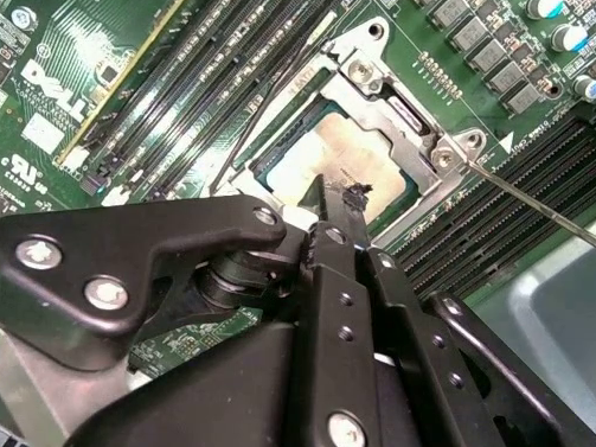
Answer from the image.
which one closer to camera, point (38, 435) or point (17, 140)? Point (38, 435)
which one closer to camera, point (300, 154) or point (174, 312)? Point (174, 312)
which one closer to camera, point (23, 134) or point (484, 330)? Point (484, 330)
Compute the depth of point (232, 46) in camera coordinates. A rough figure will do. 166 mm
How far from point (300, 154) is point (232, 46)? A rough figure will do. 45 mm
